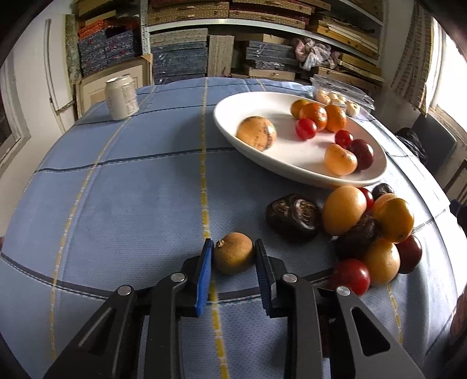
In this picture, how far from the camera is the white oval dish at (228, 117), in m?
~0.227m
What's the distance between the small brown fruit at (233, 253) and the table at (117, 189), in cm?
~14.7cm
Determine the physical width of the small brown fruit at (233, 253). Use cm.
~2.6cm
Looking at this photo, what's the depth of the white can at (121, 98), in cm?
~25.1cm
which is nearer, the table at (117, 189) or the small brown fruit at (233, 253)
the small brown fruit
